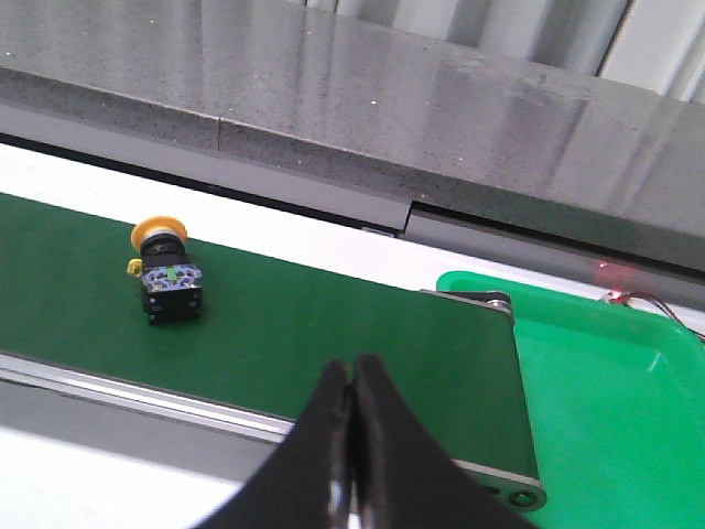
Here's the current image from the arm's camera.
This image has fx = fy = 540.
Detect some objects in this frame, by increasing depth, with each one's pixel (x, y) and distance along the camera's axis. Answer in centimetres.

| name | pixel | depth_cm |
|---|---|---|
| dark green board | [264, 335] | 36.1 |
| green plastic tray | [616, 395] | 47.9 |

